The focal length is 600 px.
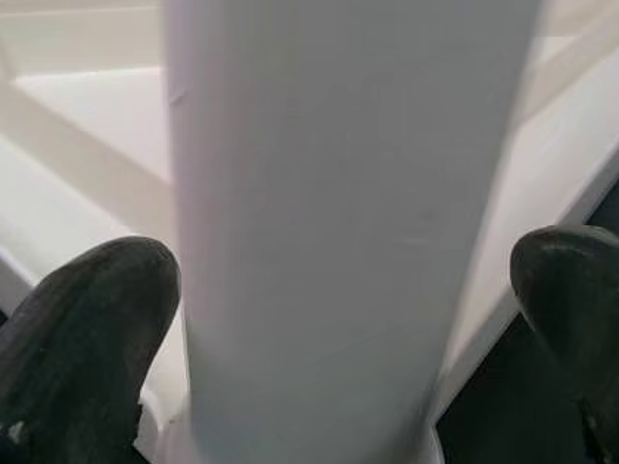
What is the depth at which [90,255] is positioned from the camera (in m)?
0.082

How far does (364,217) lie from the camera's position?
0.070 m

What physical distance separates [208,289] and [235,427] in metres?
0.021

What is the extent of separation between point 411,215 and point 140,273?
0.036 m

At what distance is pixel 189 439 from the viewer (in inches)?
3.89

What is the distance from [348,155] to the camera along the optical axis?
65 mm

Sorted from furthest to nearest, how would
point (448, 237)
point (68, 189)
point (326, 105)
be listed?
point (68, 189) > point (448, 237) > point (326, 105)

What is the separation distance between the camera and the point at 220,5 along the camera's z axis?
6.1 centimetres

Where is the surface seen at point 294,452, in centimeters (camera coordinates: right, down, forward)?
(-0.2, 3.1, 8.6)

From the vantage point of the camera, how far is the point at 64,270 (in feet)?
0.256

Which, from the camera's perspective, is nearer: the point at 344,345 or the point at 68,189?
the point at 344,345

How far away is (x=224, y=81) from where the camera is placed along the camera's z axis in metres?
0.065

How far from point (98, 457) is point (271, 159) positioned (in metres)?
0.039

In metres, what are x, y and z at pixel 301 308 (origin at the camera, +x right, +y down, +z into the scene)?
(-0.001, 0.010, 0.076)

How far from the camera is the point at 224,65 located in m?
0.064

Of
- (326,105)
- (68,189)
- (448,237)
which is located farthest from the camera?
(68,189)

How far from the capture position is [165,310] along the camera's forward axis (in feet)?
0.272

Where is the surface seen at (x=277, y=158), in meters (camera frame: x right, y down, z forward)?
(-0.004, -0.008, 0.066)

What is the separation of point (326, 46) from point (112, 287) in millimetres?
40

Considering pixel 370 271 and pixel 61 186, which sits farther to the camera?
pixel 61 186

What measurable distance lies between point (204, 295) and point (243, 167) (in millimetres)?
23

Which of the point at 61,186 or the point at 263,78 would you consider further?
the point at 61,186
